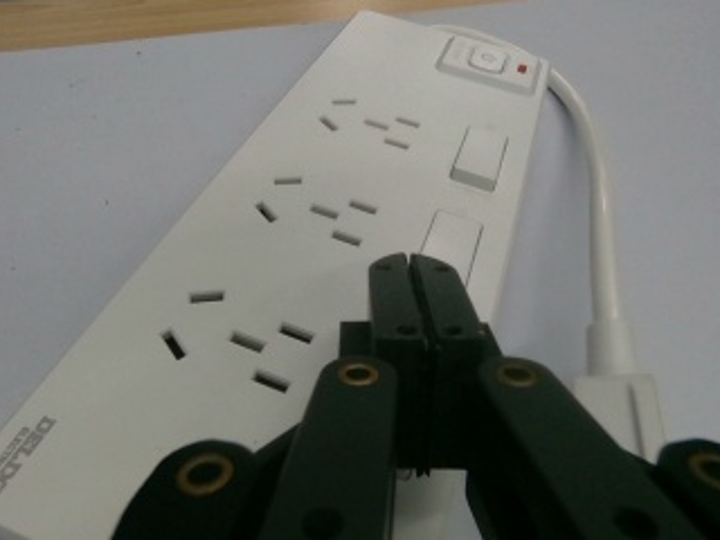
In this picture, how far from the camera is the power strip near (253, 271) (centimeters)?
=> 12.2
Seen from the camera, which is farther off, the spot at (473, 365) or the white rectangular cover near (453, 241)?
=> white rectangular cover near (453, 241)
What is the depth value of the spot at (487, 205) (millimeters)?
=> 144
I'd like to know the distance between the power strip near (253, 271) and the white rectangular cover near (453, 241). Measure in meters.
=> 0.054
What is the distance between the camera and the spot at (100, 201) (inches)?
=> 6.4
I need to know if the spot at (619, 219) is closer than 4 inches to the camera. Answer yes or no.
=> no
